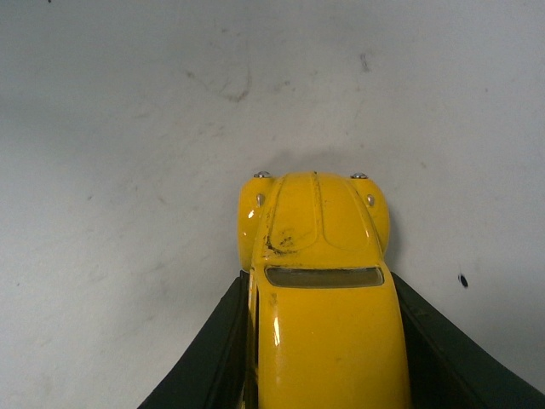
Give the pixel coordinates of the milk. milk not found
yellow beetle toy visible? Write 1 for yes and 0 for no. 1
